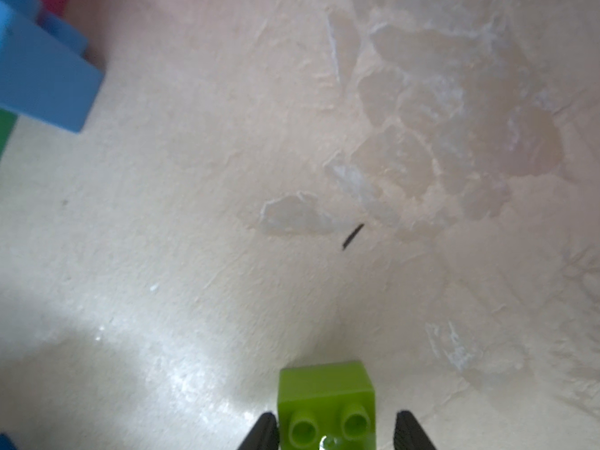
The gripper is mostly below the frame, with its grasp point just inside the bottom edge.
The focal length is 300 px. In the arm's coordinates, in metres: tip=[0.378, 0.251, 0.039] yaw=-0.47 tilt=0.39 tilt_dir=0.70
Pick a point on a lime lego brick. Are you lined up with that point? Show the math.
Lime lego brick: pixel (326, 428)
Going straight down, the gripper lands at: (338, 433)
Error right in the image: about -0.005 m
Error up in the image: about 0.003 m
Image right, in the arm's axes = (cos(yaw), sin(yaw)) = (cos(-0.47), sin(-0.47)) = (0.892, -0.453)
Image up, in the arm's axes = (-sin(yaw), cos(yaw)) = (0.453, 0.892)
Move = error right * image right + error up * image up = -0.005 * (0.892, -0.453) + 0.003 * (0.453, 0.892) = (-0.003, 0.005) m
Target = tip + move = (0.378, 0.251) + (-0.003, 0.005) = (0.375, 0.256) m
Distance to move = sqrt((-0.003)^2 + 0.005^2) = 0.006 m
Lined up (within 0.02 m)? 0.006 < 0.02, so yes
